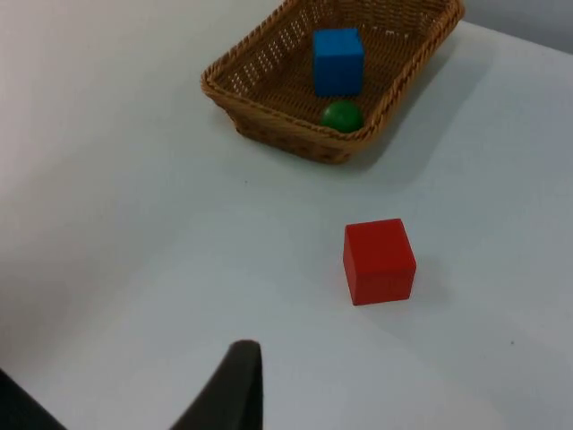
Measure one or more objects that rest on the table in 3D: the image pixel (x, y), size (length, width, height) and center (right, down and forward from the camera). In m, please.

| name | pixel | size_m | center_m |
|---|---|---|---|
| red cube | [380, 263] | [0.051, 0.049, 0.051] | [0.072, 0.042, 0.449] |

